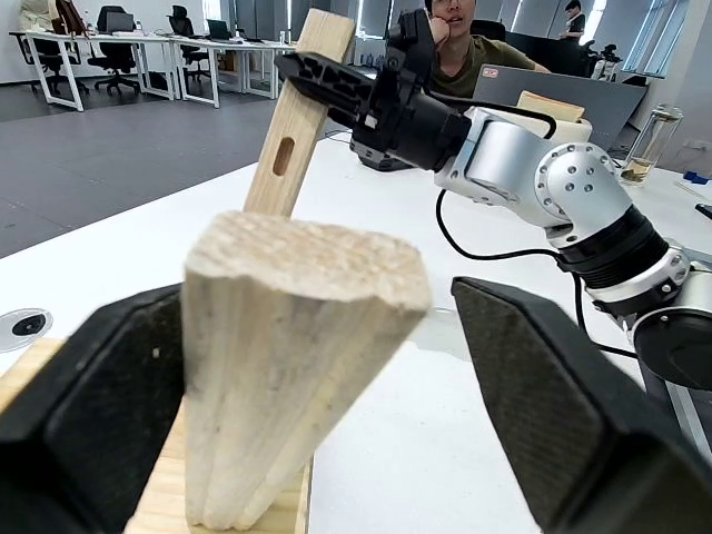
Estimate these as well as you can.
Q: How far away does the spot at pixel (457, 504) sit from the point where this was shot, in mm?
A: About 234 millimeters from the camera.
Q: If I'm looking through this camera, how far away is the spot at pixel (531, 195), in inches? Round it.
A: The depth is 10 inches.
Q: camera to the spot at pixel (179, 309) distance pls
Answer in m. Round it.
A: Close to 0.08 meters.
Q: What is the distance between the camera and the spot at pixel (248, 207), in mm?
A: The depth is 265 millimeters.
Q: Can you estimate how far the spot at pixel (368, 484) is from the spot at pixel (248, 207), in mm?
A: Roughly 225 millimeters.
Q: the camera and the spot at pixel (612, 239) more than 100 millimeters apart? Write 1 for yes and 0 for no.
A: 1
